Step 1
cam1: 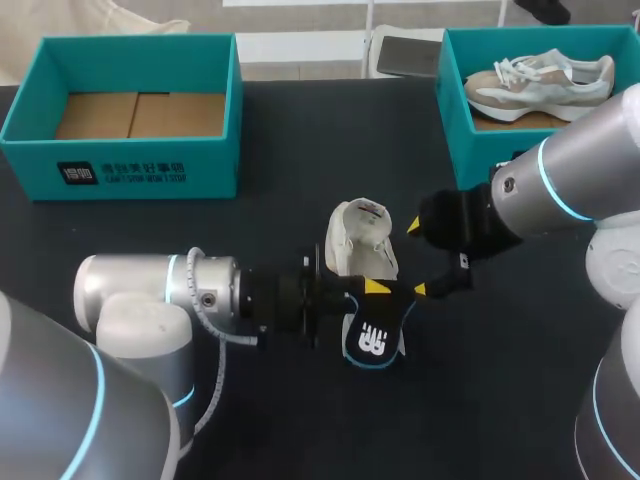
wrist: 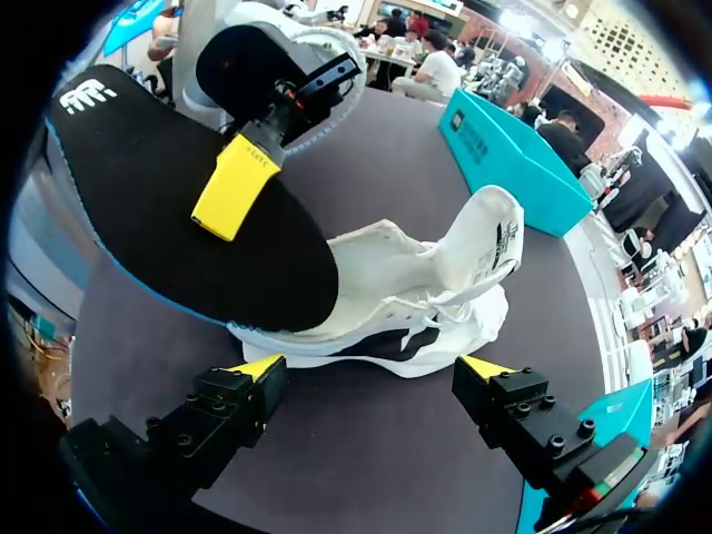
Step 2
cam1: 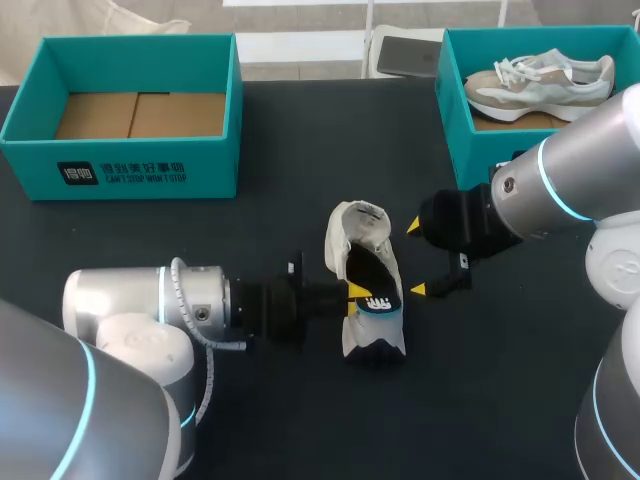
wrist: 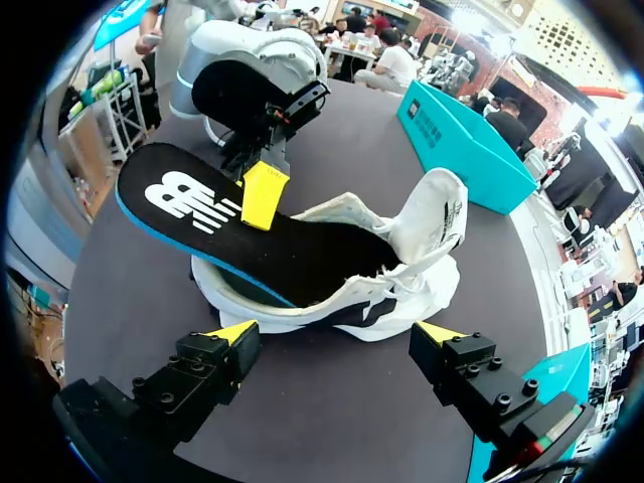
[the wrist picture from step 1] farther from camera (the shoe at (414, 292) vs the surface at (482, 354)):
surface at (482, 354)
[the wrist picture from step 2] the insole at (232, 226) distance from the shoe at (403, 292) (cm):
14.2
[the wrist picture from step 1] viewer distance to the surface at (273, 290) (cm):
9.9
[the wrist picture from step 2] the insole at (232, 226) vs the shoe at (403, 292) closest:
insole
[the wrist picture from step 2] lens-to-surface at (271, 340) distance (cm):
19.8
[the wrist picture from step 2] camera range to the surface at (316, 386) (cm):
18.4
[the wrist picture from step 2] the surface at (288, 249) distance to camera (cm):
14.4
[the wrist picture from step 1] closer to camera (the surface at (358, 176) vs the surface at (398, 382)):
surface at (398, 382)
